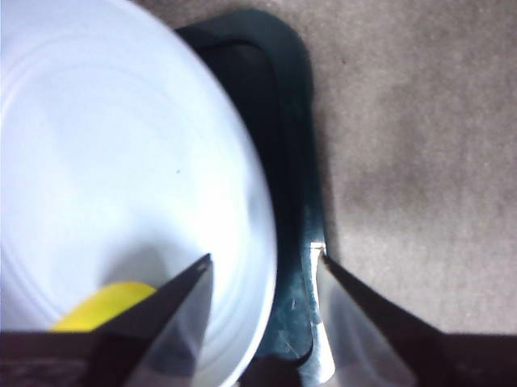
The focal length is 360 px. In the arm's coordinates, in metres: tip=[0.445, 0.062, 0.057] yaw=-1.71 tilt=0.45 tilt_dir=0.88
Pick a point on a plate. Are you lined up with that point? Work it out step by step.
Plate: at (105, 161)
Spot straight below the gripper: (298, 251)
Offset right in the picture ~ -0.093 m
Offset up in the picture ~ 0.036 m
Picture right, in the arm's axes = (cos(yaw), sin(yaw)) = (cos(-1.71), sin(-1.71)) = (-0.139, -0.990)
Picture up, in the arm's axes = (-sin(yaw), cos(yaw)) = (0.990, -0.139)
Move = offset right * picture right + offset up * picture up = -0.093 * (-0.139, -0.990) + 0.036 * (0.990, -0.139) = (0.049, 0.087) m
Goal = tip + move = (0.445, 0.062) + (0.049, 0.087) = (0.494, 0.149) m
Length of the move = sqrt(0.049**2 + 0.087**2) = 0.100 m
Lined up (within 0.02 m)? 0.100 >= 0.02, so no
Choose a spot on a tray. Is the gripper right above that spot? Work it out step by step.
Tray: at (282, 161)
Spot straight below the gripper: (298, 251)
Offset right in the picture ~ -0.006 m
Offset up in the picture ~ 0.038 m
Picture right, in the arm's axes = (cos(yaw), sin(yaw)) = (cos(-1.71), sin(-1.71)) = (-0.139, -0.990)
Picture up, in the arm's axes = (-sin(yaw), cos(yaw)) = (0.990, -0.139)
Move = offset right * picture right + offset up * picture up = -0.006 * (-0.139, -0.990) + 0.038 * (0.990, -0.139) = (0.038, 0.001) m
Goal = tip + move = (0.445, 0.062) + (0.038, 0.001) = (0.483, 0.063) m
Length of the move = sqrt(0.038**2 + 0.001**2) = 0.038 m
Lined up (within 0.02 m)? 0.038 >= 0.02, so no
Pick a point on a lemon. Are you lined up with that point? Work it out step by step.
Lemon: at (97, 310)
Spot straight below the gripper: (298, 251)
Offset right in the picture ~ -0.071 m
Offset up in the picture ~ -0.022 m
Picture right, in the arm's axes = (cos(yaw), sin(yaw)) = (cos(-1.71), sin(-1.71)) = (-0.139, -0.990)
Picture up, in the arm's axes = (-sin(yaw), cos(yaw)) = (0.990, -0.139)
Move = offset right * picture right + offset up * picture up = -0.071 * (-0.139, -0.990) + (-0.022) * (0.990, -0.139) = (-0.012, 0.073) m
Goal = tip + move = (0.445, 0.062) + (-0.012, 0.073) = (0.433, 0.135) m
Length of the move = sqrt((-0.012)**2 + 0.073**2) = 0.074 m
Lined up (within 0.02 m)? 0.074 >= 0.02, so no
